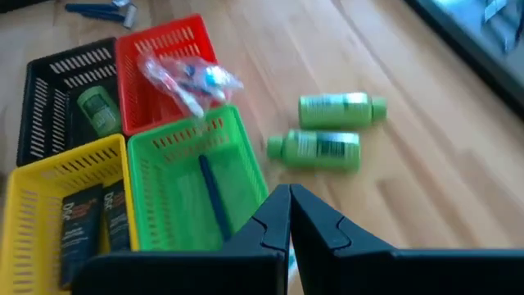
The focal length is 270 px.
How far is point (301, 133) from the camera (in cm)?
28.8
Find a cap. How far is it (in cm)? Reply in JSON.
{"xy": [275, 142], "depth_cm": 28.8}
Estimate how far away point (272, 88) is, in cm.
34.8
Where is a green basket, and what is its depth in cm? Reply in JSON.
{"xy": [177, 225], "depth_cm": 27.4}
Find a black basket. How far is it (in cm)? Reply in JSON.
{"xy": [79, 69], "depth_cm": 35.1}
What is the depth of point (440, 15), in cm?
36.0
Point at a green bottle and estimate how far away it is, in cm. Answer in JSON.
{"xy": [309, 148], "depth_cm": 27.7}
